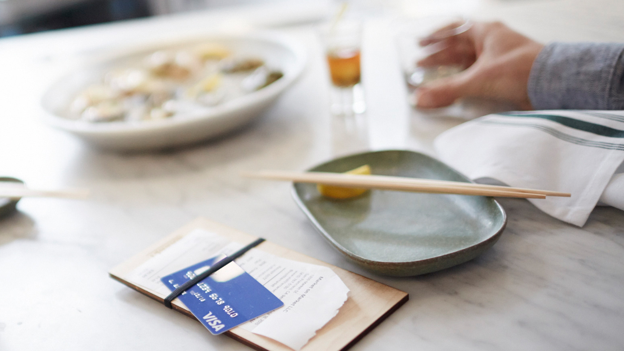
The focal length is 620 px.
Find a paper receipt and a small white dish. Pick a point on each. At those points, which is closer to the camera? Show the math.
Paper receipt: pixel (270, 272), depth ≈ 45.8 cm
Small white dish: pixel (185, 121), depth ≈ 64.9 cm
Compare the depths: 45.8 < 64.9
Closer to the camera: paper receipt
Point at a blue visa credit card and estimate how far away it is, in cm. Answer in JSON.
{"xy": [223, 295], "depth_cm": 43.6}
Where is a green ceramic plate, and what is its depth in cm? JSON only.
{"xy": [402, 218], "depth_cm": 50.5}
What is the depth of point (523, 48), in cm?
59.8
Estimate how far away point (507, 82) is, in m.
0.609
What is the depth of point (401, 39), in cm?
67.1
